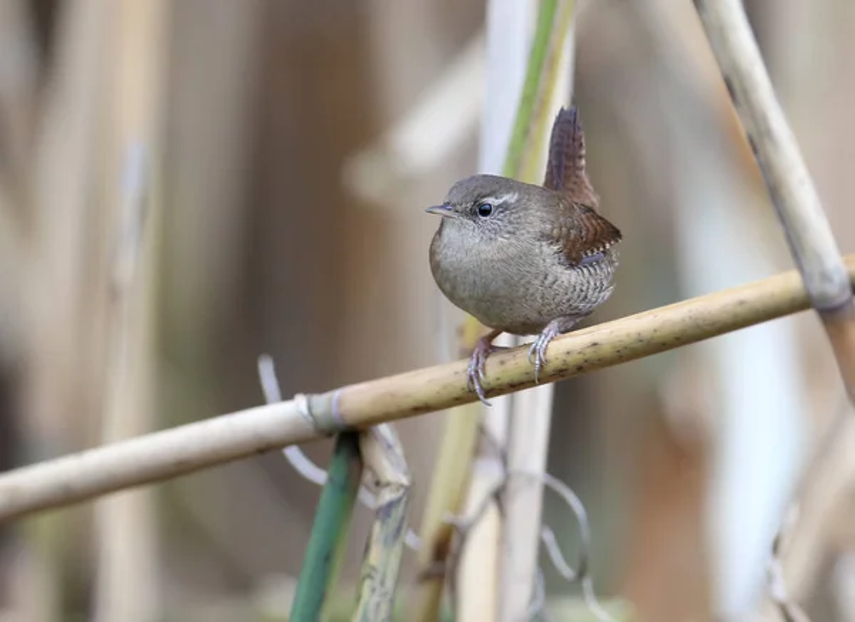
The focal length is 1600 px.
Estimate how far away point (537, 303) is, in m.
0.45
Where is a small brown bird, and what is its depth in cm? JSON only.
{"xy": [525, 250], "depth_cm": 46.3}
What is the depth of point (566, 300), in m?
0.46
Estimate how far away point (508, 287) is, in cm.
44.9
